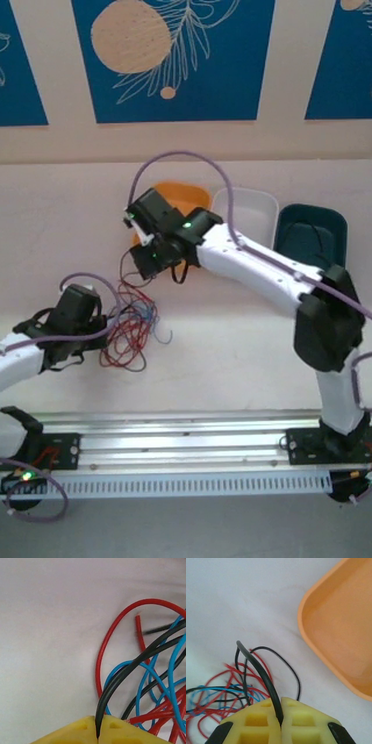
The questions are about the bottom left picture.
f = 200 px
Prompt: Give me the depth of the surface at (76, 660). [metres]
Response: 0.125 metres

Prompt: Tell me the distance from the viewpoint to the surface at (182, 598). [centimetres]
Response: 14.1 centimetres

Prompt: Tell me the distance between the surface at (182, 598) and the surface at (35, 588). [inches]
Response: 3.9 inches

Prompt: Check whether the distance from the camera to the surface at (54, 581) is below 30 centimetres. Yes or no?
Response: yes

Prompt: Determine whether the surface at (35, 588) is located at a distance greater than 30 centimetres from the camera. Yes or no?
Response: no

